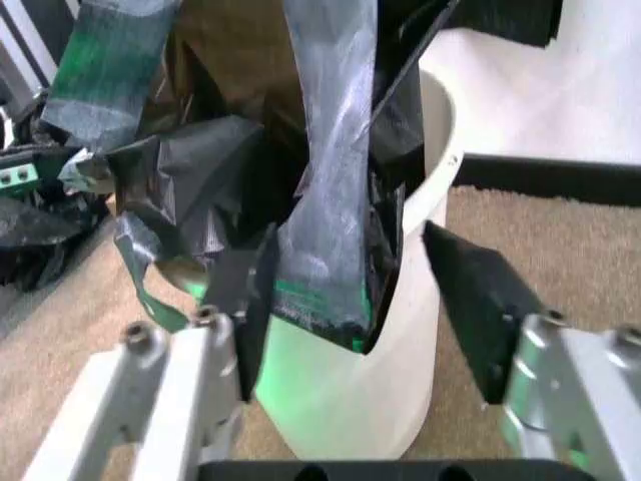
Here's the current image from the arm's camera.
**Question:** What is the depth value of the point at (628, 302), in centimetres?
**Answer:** 41 cm

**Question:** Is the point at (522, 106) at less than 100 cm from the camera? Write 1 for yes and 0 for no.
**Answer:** 1

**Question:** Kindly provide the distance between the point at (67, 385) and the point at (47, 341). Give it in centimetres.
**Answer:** 15 cm

